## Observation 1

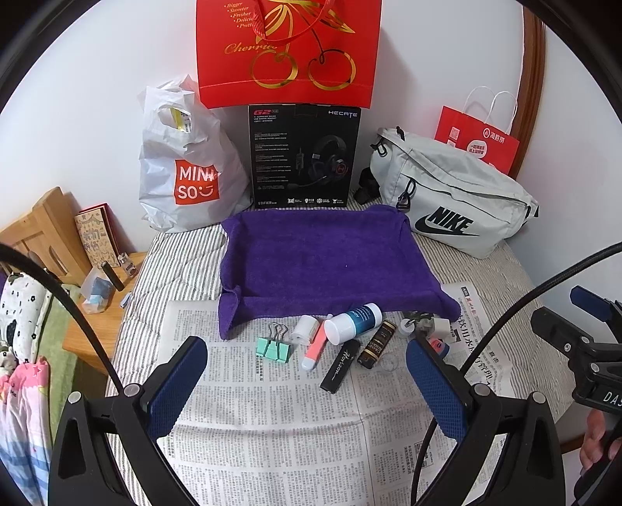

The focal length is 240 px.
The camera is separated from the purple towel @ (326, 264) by 405 millimetres.
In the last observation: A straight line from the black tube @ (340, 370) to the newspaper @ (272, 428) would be 111 millimetres long.
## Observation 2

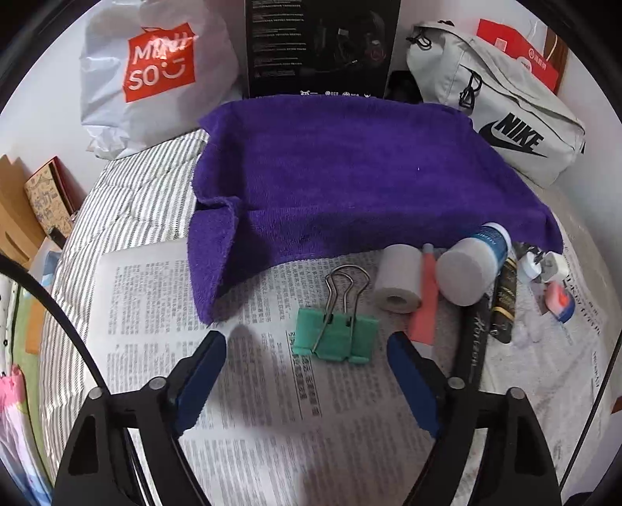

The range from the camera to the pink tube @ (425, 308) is 127 millimetres.
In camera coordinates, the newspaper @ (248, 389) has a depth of 112 millimetres.
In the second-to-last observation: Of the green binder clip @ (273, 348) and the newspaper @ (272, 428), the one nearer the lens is the newspaper.
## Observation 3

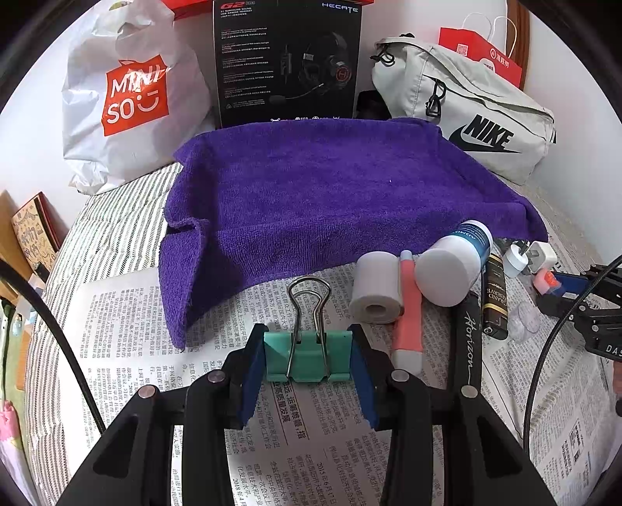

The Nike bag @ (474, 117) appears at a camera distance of 240 millimetres.
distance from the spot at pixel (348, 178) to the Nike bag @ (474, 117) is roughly 259 millimetres
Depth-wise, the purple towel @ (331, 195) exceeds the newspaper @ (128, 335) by 85 millimetres.
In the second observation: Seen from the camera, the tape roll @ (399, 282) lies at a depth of 118 millimetres.
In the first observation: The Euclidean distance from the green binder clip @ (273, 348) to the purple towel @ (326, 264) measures 176 millimetres.
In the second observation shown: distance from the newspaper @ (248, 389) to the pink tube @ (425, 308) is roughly 109 millimetres
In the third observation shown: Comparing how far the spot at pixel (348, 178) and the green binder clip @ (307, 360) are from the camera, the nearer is the green binder clip @ (307, 360).
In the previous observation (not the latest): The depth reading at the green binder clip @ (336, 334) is 116 millimetres.
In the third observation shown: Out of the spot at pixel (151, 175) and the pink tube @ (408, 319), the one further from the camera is the spot at pixel (151, 175).
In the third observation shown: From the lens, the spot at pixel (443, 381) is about 106 millimetres away.
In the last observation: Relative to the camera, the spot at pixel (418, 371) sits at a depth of 104 millimetres.
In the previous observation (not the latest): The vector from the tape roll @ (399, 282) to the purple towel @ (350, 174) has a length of 118 millimetres.
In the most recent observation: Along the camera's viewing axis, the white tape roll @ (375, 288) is 115 millimetres out.
